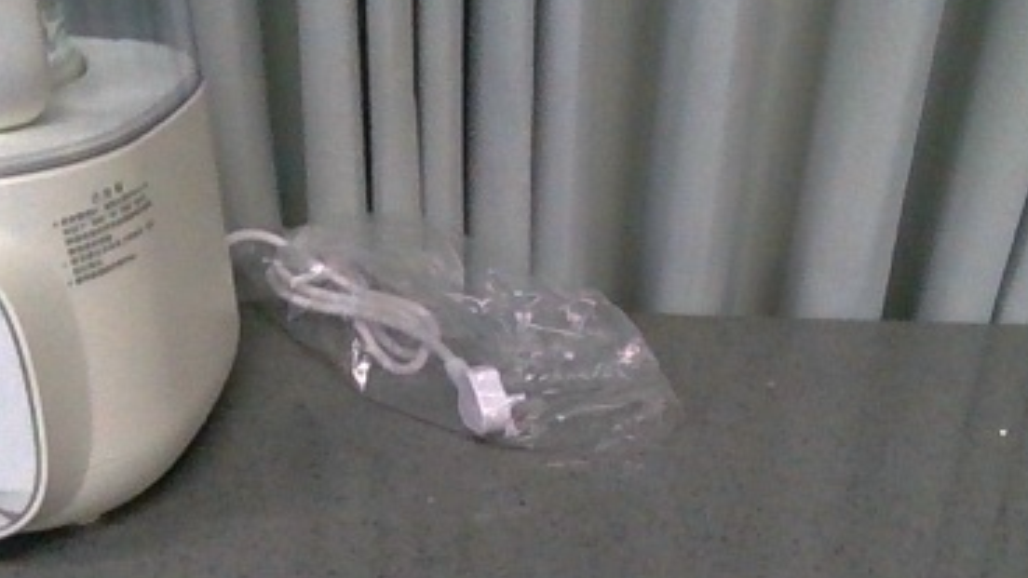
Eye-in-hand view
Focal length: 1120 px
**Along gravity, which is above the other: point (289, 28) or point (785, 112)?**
point (289, 28)

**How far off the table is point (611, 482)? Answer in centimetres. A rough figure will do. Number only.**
0

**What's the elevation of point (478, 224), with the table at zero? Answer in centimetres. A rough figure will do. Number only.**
5

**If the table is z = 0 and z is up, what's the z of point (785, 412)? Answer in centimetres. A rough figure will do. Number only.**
0

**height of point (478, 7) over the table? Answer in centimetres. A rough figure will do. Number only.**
18

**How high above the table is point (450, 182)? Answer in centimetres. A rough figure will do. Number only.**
8

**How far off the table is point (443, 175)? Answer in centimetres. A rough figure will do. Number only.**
8

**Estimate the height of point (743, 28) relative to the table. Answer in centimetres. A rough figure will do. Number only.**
17

